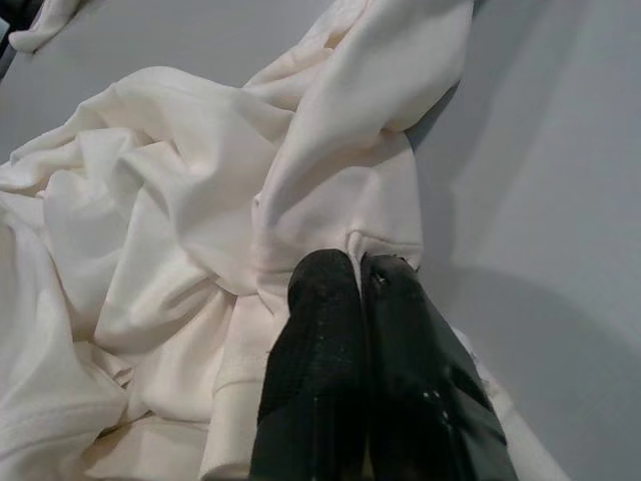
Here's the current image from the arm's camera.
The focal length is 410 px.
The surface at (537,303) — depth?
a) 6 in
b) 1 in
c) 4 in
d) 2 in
c
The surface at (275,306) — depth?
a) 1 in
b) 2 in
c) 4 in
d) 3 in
c
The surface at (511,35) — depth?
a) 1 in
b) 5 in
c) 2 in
b
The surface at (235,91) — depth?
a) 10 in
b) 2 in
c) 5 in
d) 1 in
c
